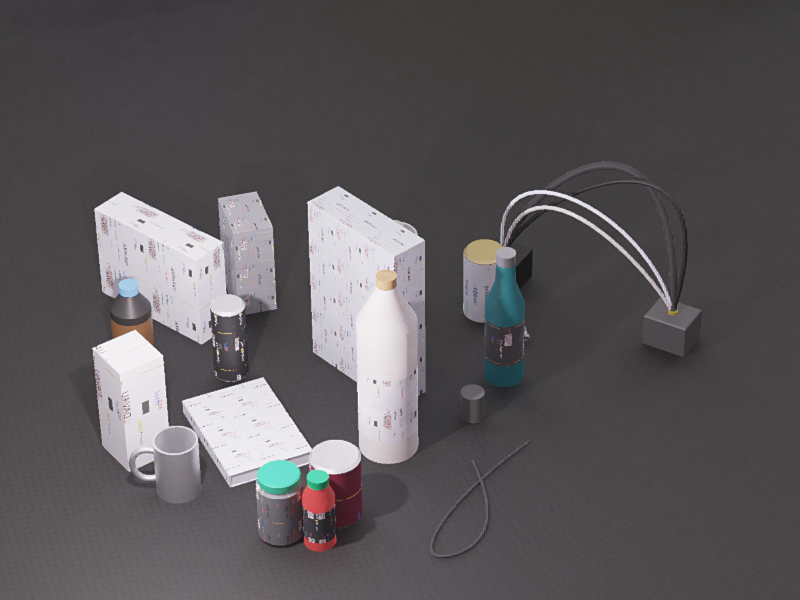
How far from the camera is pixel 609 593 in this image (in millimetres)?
3608

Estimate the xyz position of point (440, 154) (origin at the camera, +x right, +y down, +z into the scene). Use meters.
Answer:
(0.070, -0.251, 4.496)

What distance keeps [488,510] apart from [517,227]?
1.824ft

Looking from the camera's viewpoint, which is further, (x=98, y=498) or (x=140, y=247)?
(x=140, y=247)

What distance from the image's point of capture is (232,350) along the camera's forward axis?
3.953 m

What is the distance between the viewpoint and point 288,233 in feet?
14.142

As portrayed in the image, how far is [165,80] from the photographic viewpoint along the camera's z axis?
4.699 metres

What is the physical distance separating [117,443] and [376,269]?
45.8 cm

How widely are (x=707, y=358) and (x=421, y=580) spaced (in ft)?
2.194

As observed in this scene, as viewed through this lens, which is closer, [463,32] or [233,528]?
[233,528]

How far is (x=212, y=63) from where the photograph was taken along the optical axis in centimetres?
474.4

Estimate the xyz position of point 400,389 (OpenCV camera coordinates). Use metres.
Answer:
(0.001, 0.129, 3.757)

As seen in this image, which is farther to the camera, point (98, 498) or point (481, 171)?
point (481, 171)

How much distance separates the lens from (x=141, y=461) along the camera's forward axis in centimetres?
382.9

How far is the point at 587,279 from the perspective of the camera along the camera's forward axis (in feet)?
13.776

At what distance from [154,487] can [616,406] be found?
0.709 m

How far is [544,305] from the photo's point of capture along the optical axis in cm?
414.4

